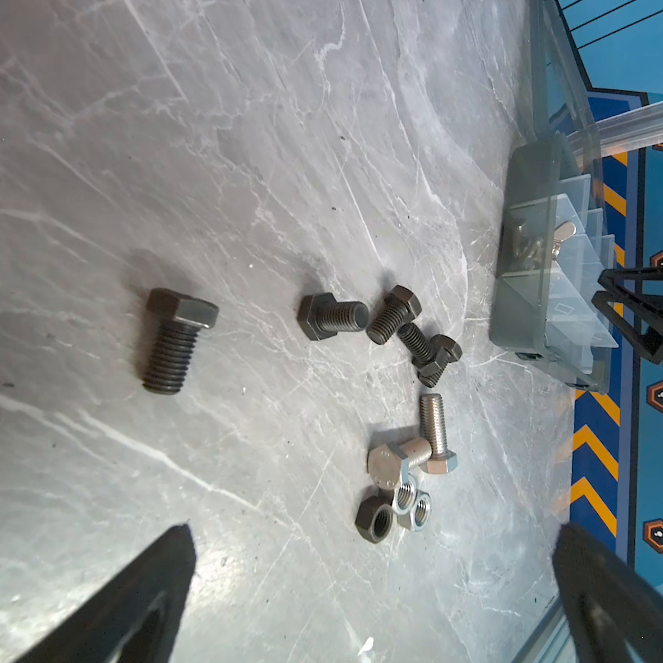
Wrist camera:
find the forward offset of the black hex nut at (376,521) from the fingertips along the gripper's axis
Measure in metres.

About 0.093 m along the axis.

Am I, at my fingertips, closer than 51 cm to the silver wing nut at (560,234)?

Yes.

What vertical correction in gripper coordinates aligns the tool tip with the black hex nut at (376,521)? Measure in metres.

It's 0.109 m down.

